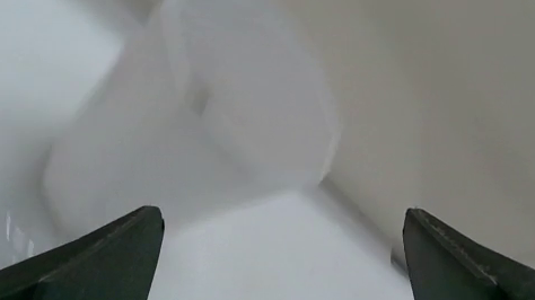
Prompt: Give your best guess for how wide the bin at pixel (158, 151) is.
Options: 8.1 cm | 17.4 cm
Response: 17.4 cm

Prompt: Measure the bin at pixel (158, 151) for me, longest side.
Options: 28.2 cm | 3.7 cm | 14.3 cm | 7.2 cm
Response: 28.2 cm

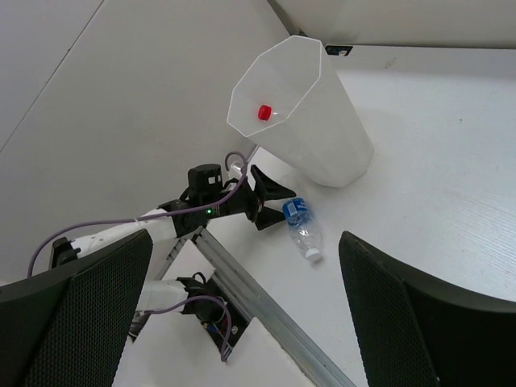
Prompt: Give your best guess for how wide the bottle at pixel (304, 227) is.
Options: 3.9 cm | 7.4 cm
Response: 7.4 cm

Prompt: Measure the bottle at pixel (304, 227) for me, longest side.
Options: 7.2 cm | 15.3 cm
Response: 15.3 cm

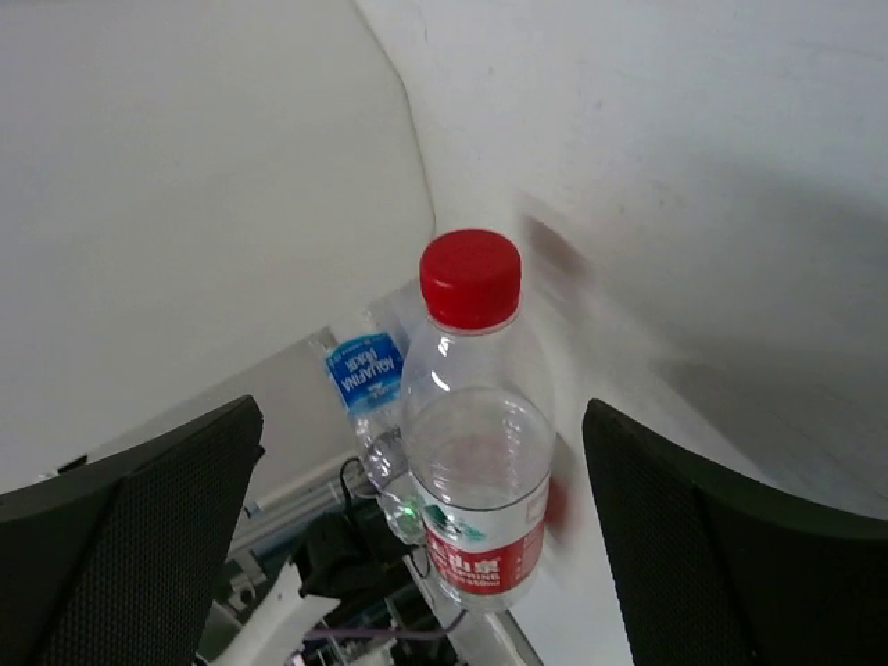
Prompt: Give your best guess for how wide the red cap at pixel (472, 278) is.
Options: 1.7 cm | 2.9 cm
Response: 2.9 cm

